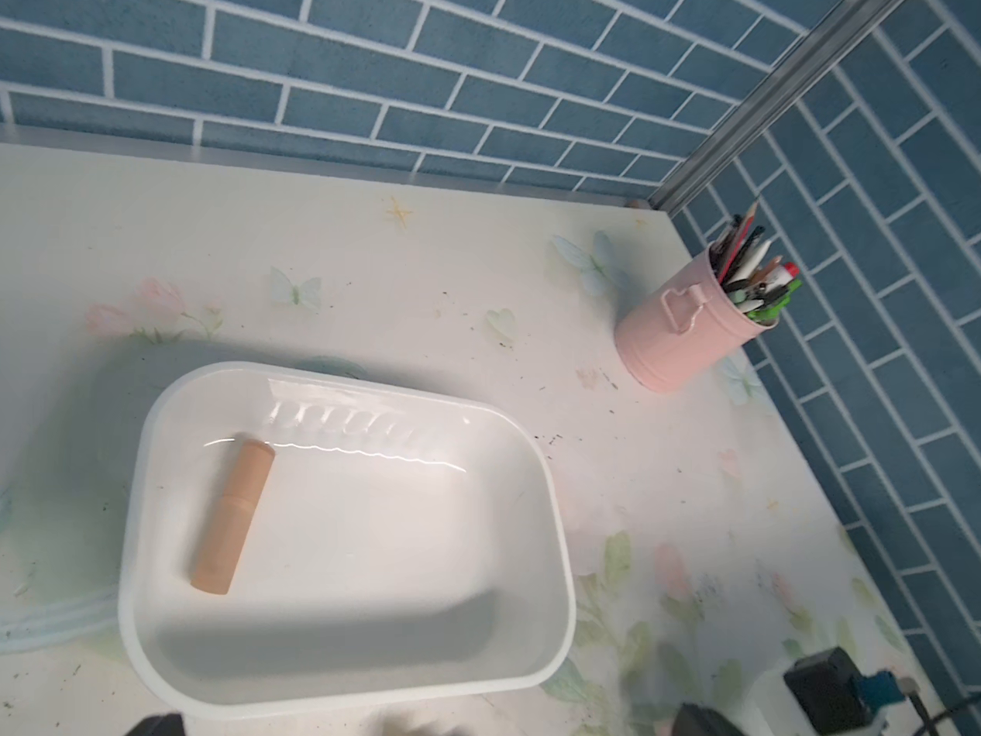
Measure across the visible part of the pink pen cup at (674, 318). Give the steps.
Physical size ≈ 8.6 cm
Opposite edges: (653, 293), (713, 363)
Size in pixels = √((713 − 653)² + (363 − 293)²) = 92 px
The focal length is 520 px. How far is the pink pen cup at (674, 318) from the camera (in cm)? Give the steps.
Distance = focal length × physical size / size in pixels = 520 × 8.6 / 92 = 48.6 cm
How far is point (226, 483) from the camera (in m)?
0.304
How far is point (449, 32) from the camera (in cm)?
43.0
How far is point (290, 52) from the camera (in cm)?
39.7
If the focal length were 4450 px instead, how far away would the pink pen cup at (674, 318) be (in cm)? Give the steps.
Distance = focal length × physical size / size in pixels = 4450 × 8.6 / 92 = 416.0 cm
